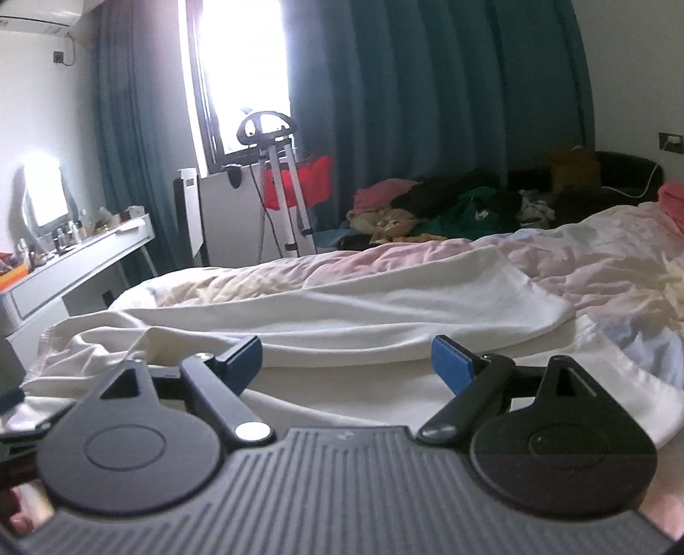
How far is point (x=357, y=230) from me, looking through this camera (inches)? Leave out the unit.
54.4

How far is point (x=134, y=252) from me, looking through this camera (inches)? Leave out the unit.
68.5

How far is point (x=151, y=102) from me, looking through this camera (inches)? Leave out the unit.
57.6

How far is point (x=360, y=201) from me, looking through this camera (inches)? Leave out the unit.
55.0

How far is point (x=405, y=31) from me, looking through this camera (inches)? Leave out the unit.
45.2

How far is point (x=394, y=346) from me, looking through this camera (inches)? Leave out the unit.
14.6

